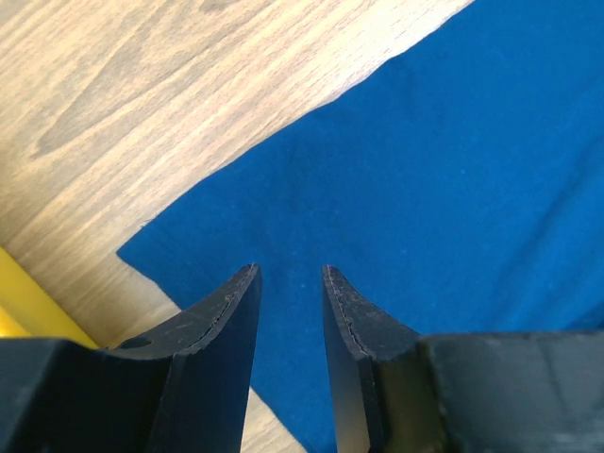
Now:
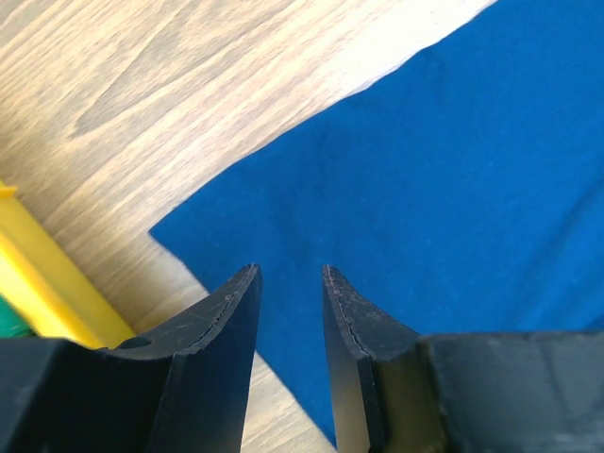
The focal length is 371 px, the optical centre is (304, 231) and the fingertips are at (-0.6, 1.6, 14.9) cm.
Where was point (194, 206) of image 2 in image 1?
[163, 224]
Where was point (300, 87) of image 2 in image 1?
[267, 100]
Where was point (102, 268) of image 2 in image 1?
[70, 291]
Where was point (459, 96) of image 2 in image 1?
[430, 104]
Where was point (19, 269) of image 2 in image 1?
out of view
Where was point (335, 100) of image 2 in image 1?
[304, 112]
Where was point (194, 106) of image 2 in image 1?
[160, 122]
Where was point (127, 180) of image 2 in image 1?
[94, 200]
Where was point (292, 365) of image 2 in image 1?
[270, 381]
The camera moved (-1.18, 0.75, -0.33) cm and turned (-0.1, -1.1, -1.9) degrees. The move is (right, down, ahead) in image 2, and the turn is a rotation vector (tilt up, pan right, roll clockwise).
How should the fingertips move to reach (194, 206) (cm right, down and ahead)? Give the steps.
In image 1: (163, 224)
Lens distortion: small
Corrected for the turn = (163, 224) rotated by (0.1, 1.1, 1.9) degrees = (171, 219)
Disparity in x = 171 - 194 = -23 px
Pixels from centre = 171 - 304 = -133 px
Depth = (focal length * move right - pixels from centre * move ahead) / disparity = (371 * (-1.18) - (-133) * (-0.33)) / (-23) = (-437.78 - 43.89) / (-23) = -481.67 / (-23) = 20.9 cm
Right of the camera = (x - centre x) * depth / focal length = (194 - 304) * 20.9 / 371 = -6.2 cm
Down from the camera = (y - centre y) * depth / focal length = (206 - 231) * 20.9 / 371 = -1.4 cm
Offset = (right, down, depth) - fingertips = (-6.2, -1.4, 20.9) - (-0.6, 1.6, 14.9) = (-5.6, -3.0, 6.0) cm
Is that point where the fingertips would close? no
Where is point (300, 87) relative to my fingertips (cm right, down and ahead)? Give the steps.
In image 1: (267, 100)
Lens distortion: small
Corrected for the turn = (267, 100) rotated by (0.1, 1.1, 1.9) degrees = (279, 98)
Disparity in x = 279 - 300 = -21 px
Pixels from centre = 279 - 304 = -25 px
Depth = (focal length * move right - pixels from centre * move ahead) / disparity = (371 * (-1.18) - (-25) * (-0.33)) / (-21) = (-437.78 - 8.25) / (-21) = -446.03 / (-21) = 21.2 cm
Right of the camera = (x - centre x) * depth / focal length = (300 - 304) * 21.2 / 371 = -0.2 cm
Down from the camera = (y - centre y) * depth / focal length = (87 - 231) * 21.2 / 371 = -8.2 cm
Offset = (right, down, depth) - fingertips = (-0.2, -8.2, 21.2) - (-0.6, 1.6, 14.9) = (0.4, -9.8, 6.3) cm
Is that point where the fingertips would close? no
